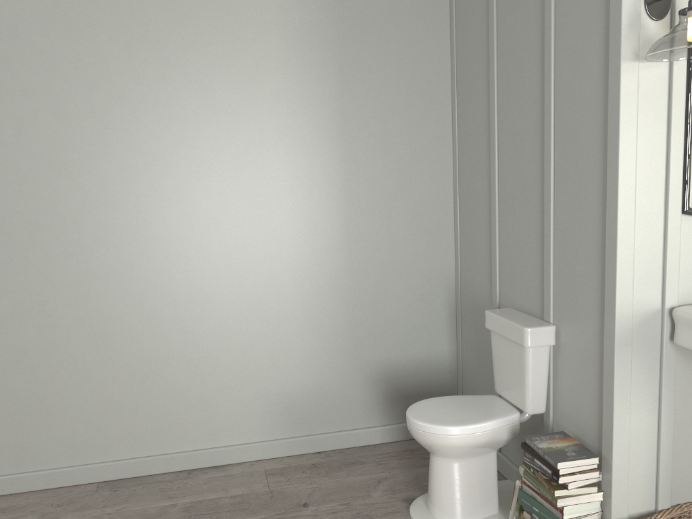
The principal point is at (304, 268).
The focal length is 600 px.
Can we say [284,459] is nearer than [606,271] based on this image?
No

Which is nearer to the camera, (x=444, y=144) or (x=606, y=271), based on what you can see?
(x=606, y=271)

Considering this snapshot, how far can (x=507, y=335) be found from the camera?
2272 millimetres

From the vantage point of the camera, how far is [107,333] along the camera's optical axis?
2736mm

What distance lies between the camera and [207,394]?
2858 mm

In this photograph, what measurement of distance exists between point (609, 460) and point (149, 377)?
1923 mm

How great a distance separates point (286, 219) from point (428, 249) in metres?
0.73

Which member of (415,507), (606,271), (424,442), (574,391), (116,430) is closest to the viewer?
(606,271)

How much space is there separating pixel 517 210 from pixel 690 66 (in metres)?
0.77

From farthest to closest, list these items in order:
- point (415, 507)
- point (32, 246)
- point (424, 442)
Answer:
point (32, 246) > point (415, 507) > point (424, 442)

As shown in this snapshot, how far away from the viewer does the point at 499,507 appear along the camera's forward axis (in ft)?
7.80

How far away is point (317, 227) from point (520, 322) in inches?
41.1

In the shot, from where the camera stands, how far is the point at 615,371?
1.87 m

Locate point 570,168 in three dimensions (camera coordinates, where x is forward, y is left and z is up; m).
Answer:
(2.01, -0.90, 0.34)

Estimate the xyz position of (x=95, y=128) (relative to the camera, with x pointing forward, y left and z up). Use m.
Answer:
(2.60, 0.91, 0.61)

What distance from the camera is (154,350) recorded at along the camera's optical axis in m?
2.78

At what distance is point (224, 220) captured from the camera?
2757 mm

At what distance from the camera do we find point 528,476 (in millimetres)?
2078

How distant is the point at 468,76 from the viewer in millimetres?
2690

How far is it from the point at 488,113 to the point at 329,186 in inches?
30.5

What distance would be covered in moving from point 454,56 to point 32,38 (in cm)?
187

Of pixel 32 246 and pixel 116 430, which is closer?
pixel 32 246

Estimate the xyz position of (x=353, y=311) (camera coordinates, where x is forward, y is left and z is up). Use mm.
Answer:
(2930, -243, -208)
